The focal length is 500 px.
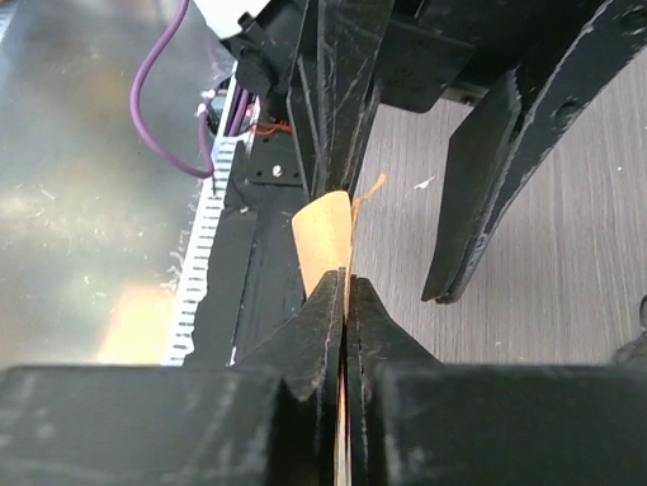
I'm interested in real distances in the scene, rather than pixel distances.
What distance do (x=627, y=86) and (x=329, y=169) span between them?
468 mm

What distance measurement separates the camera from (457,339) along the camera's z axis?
433mm

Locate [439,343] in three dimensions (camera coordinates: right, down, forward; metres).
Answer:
(0.102, 0.088, 0.435)

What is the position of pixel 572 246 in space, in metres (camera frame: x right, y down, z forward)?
(0.228, 0.004, 0.440)

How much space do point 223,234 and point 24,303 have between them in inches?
8.59

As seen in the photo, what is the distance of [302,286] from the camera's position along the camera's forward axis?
0.477 metres

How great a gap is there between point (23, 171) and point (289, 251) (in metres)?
0.341

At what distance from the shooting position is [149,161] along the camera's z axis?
1.843 ft

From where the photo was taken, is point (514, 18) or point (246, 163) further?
point (246, 163)

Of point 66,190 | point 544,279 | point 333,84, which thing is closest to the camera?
point 333,84

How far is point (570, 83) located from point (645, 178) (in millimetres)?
384

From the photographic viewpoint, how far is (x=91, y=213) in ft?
1.807

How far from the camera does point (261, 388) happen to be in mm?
41

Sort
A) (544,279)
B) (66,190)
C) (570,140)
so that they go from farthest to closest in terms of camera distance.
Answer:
(66,190)
(570,140)
(544,279)

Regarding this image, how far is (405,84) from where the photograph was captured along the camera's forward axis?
192 millimetres

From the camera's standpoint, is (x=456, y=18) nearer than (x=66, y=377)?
No

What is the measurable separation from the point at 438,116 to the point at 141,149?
33.2 centimetres

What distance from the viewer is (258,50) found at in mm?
411

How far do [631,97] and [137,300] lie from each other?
0.537m

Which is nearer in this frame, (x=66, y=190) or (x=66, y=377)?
(x=66, y=377)

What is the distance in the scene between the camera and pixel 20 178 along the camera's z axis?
58.7cm

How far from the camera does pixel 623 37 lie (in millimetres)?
131

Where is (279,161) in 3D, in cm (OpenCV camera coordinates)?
(-4.5, -8.5, 52.0)
